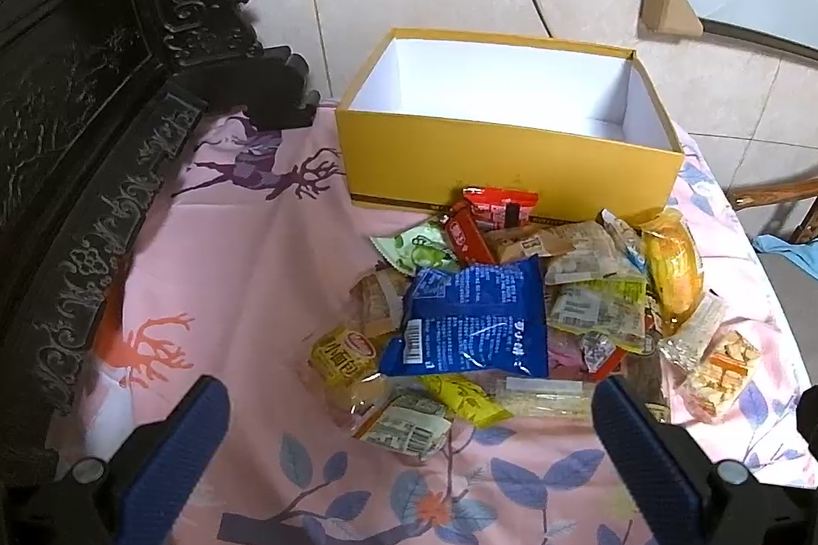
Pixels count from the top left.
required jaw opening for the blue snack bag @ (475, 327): 0.099 m
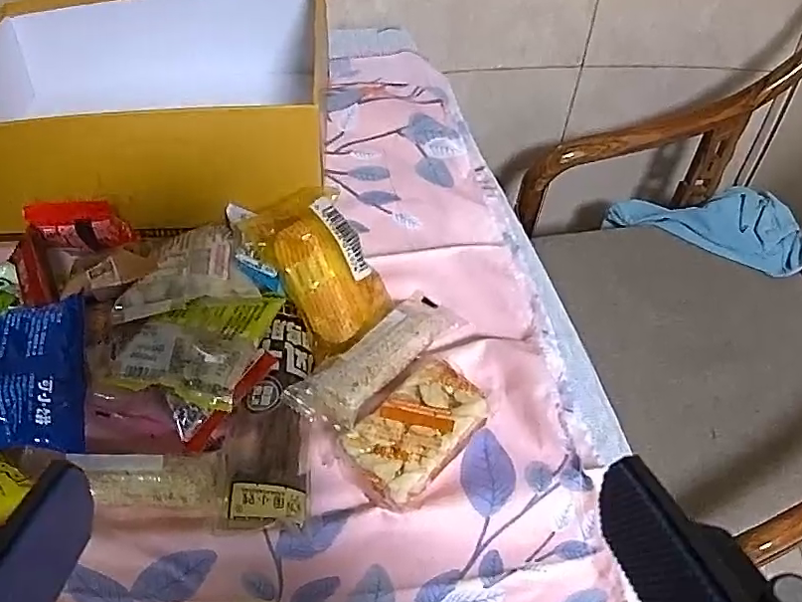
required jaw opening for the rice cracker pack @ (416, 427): 0.052 m
